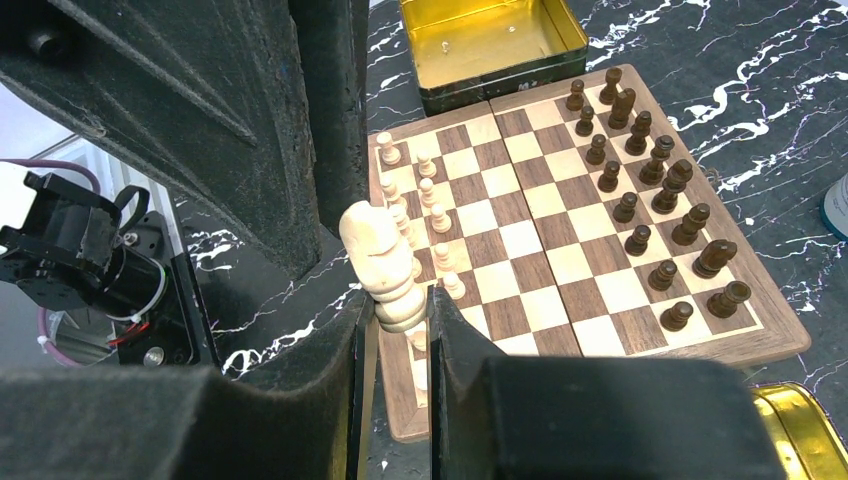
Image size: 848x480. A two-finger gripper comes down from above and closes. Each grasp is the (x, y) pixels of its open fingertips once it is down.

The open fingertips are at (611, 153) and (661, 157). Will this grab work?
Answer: No

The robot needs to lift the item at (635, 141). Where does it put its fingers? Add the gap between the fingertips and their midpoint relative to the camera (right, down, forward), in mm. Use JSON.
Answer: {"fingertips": [[608, 154], [666, 129]], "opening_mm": 53, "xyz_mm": [179, -86, 363]}

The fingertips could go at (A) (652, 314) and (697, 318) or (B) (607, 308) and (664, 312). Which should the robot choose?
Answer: A

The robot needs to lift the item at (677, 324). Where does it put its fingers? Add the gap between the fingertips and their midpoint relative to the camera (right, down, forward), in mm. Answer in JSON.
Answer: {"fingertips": [[651, 300], [699, 338]], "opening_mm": 38, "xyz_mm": [171, 51, 295]}

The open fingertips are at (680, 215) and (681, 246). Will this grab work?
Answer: Yes

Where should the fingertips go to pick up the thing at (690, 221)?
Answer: [[666, 238], [708, 226]]

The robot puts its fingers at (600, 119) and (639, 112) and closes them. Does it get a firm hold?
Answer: Yes

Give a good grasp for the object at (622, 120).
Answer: [[598, 127], [641, 106]]

